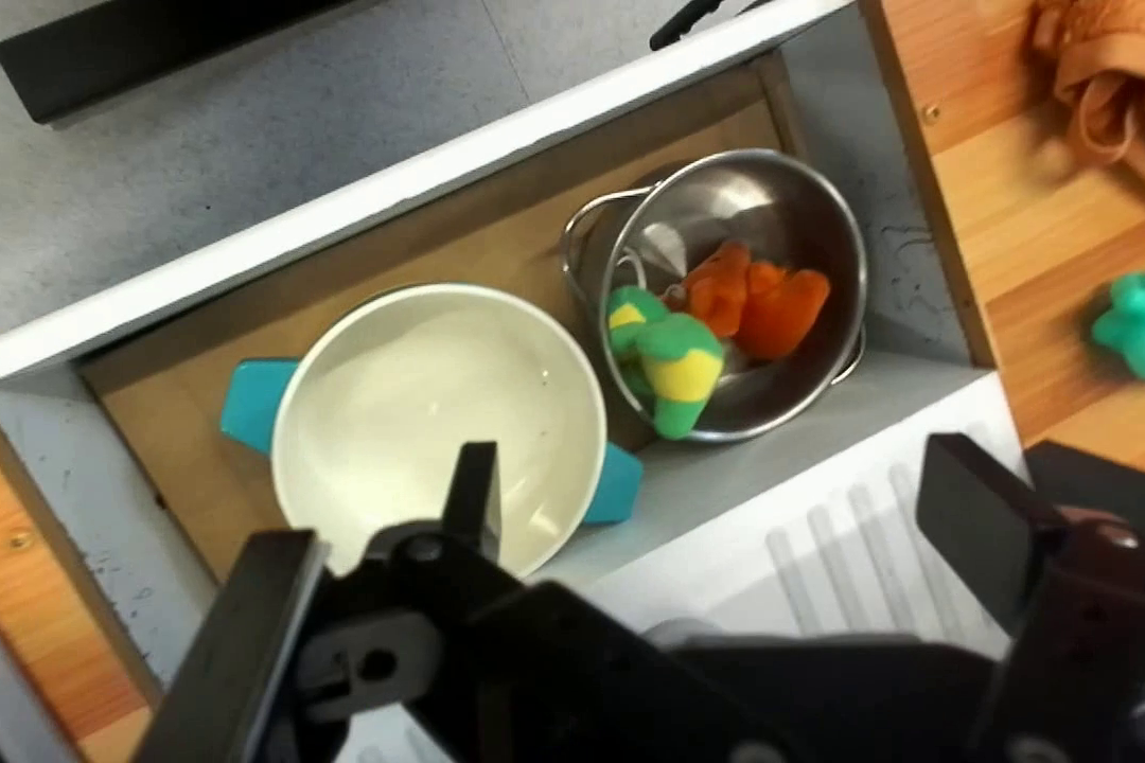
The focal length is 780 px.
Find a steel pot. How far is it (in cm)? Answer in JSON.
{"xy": [746, 184], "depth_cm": 32.6}
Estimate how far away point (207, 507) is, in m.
0.334
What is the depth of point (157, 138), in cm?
73.3
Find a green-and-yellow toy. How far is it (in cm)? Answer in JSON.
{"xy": [684, 366], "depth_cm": 30.2}
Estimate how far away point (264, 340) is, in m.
0.328
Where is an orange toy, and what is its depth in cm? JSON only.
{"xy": [781, 313], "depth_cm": 34.0}
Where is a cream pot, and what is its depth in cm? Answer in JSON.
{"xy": [416, 412], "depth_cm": 34.5}
